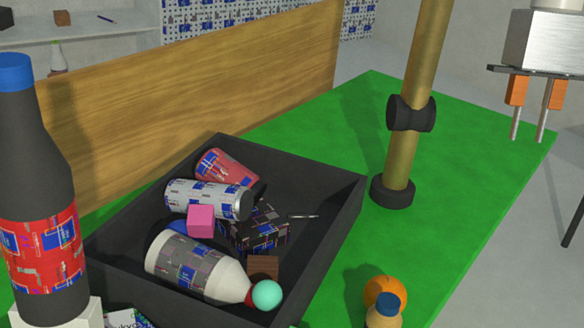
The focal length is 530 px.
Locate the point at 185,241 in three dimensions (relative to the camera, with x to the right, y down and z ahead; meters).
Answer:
(-0.147, 0.106, 0.735)

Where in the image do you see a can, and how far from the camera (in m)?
(210, 194), 0.796 m

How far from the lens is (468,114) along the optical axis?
1.38m

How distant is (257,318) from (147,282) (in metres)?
0.16

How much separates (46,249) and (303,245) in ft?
1.65

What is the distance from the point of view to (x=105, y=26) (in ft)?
6.73

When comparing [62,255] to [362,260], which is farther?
[362,260]

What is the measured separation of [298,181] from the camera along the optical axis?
98.6cm

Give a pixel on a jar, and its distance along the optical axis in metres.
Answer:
[228, 172], 0.845 metres

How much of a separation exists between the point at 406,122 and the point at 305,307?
1.166 ft

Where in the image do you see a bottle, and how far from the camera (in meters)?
(198, 270), 0.705 meters

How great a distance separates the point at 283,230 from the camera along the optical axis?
84.9cm

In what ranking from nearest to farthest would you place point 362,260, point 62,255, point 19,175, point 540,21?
point 19,175, point 62,255, point 540,21, point 362,260

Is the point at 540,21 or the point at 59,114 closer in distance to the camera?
the point at 540,21

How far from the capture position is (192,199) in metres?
0.81

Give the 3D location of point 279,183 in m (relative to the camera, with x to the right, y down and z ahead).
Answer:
(-0.023, 0.036, 1.006)

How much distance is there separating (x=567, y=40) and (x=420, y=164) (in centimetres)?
64.6

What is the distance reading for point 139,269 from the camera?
0.79m

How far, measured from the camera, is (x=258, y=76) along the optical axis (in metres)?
1.36

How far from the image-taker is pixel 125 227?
0.80 meters
